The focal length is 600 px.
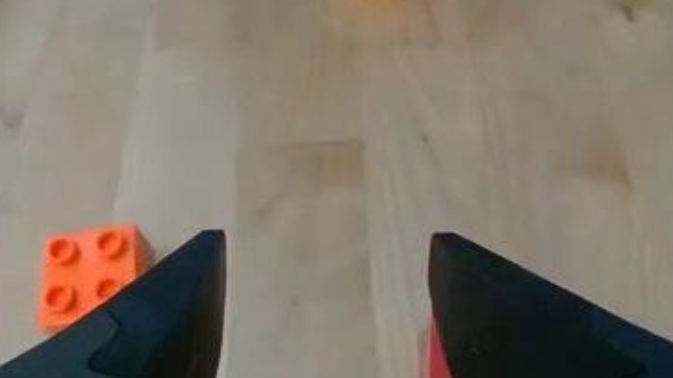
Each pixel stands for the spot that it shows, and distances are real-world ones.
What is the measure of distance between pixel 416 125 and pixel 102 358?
0.19 m

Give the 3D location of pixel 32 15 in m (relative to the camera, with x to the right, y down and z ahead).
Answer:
(-0.145, -0.082, 0.269)

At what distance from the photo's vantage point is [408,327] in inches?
7.80

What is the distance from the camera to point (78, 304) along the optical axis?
0.18 metres

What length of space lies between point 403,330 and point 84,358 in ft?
0.48

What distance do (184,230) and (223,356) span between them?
48 millimetres

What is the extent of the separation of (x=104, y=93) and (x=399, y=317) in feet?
0.50

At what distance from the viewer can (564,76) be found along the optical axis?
24.5 centimetres

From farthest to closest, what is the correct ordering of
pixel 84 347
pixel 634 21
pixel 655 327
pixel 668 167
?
pixel 634 21 → pixel 668 167 → pixel 655 327 → pixel 84 347

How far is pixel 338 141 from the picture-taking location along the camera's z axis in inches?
9.16

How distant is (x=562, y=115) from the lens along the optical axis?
0.24 metres

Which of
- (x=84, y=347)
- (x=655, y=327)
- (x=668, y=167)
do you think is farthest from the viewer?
(x=668, y=167)

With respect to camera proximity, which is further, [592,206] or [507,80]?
[507,80]

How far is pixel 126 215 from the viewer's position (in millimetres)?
218

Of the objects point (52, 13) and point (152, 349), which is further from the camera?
point (52, 13)

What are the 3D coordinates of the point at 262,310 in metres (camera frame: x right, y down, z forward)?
(-0.025, 0.040, 0.201)

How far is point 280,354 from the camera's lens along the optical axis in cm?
19.4

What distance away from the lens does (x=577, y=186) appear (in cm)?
22.2

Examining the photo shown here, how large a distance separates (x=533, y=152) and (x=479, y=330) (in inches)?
5.99

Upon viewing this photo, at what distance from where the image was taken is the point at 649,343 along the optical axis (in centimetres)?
7.0

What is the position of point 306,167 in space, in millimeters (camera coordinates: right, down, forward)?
(-12, -8, 227)

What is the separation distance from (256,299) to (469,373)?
120 millimetres

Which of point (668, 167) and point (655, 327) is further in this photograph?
point (668, 167)
